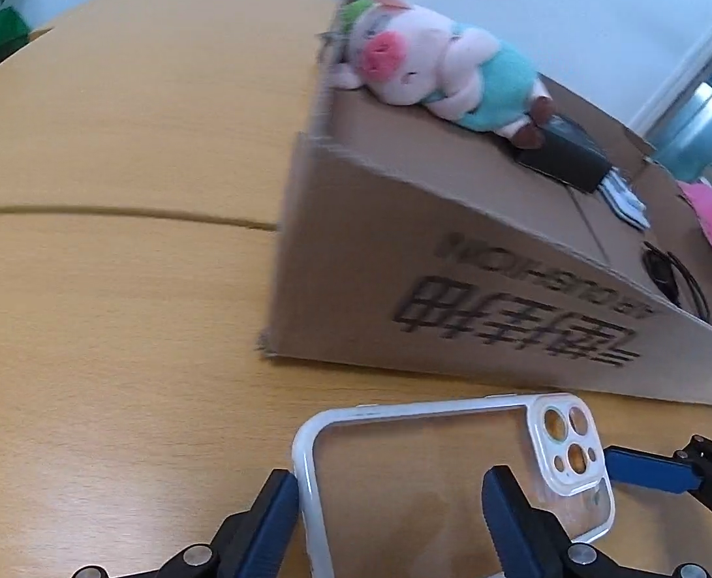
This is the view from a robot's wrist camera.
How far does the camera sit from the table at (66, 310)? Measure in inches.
5.5 inches.

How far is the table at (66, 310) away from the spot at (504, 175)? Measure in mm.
319 millimetres.

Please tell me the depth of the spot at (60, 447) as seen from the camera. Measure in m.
0.107 metres.

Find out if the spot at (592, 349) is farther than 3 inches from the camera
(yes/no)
Yes.

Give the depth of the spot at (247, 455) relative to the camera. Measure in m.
0.128 metres.

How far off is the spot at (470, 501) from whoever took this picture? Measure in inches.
5.5 inches.

